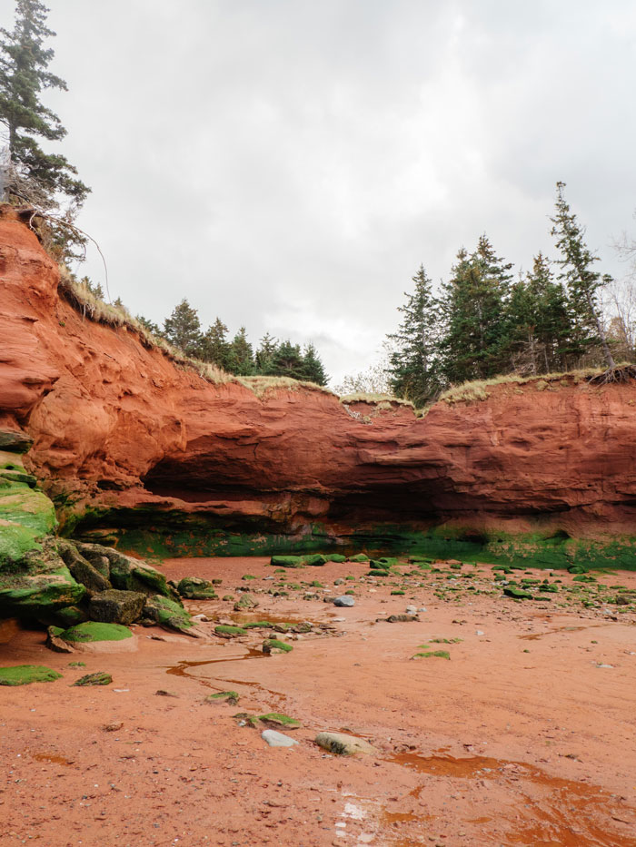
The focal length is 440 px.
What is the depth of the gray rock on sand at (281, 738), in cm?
318.0
